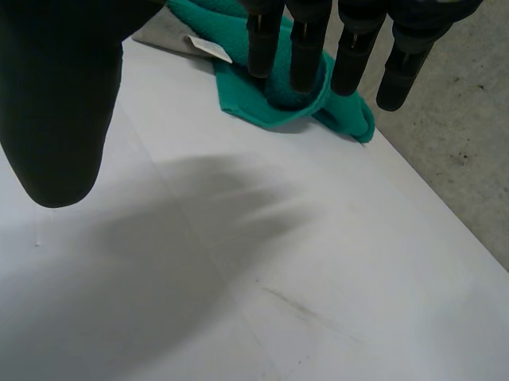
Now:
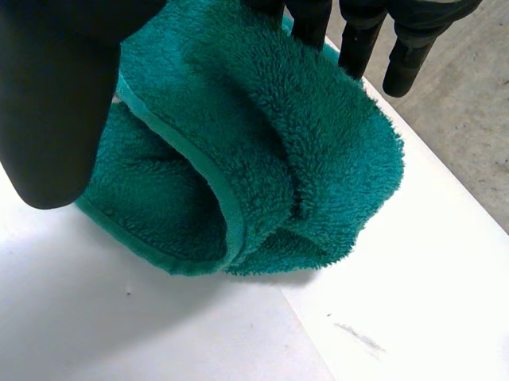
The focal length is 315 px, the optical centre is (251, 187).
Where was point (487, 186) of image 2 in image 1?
[444, 178]
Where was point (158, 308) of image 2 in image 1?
[70, 261]
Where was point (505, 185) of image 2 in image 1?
[460, 177]
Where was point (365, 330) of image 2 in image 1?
[296, 296]
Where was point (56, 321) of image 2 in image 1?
out of view
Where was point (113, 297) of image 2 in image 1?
[20, 248]
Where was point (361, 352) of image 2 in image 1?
[289, 315]
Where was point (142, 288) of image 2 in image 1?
[54, 242]
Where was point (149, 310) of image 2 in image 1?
[59, 263]
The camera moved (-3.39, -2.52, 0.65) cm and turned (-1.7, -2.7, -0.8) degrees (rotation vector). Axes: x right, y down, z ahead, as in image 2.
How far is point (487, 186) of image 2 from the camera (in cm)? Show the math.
Match in image 1: (444, 178)
Lens distortion: small
Without the rotation = (444, 178) rotated by (1.7, 2.7, 0.8) degrees = (465, 171)
Disparity in x = 465 − 487 = -22 px
Pixels from centre = 465 − 251 = 214 px
Depth = (focal length × move right − pixels from centre × move ahead) / disparity = (315 × (-3.39) − 214 × 0.65) / (-22) = (-1067.85 − 139.1) / (-22) = -1206.95 / (-22) = 54.9 cm
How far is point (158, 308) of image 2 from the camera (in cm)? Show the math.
Match in image 1: (70, 261)
Lens distortion: small
Without the rotation = (70, 261) rotated by (1.7, 2.7, 0.8) degrees = (89, 247)
Disparity in x = 89 − 158 = -69 px
Pixels from centre = 89 − 251 = -162 px
Depth = (focal length × move right − pixels from centre × move ahead) / disparity = (315 × (-3.39) − (-162) × 0.65) / (-69) = (-1067.85 − (-105.3)) / (-69) = -962.55 / (-69) = 13.9 cm
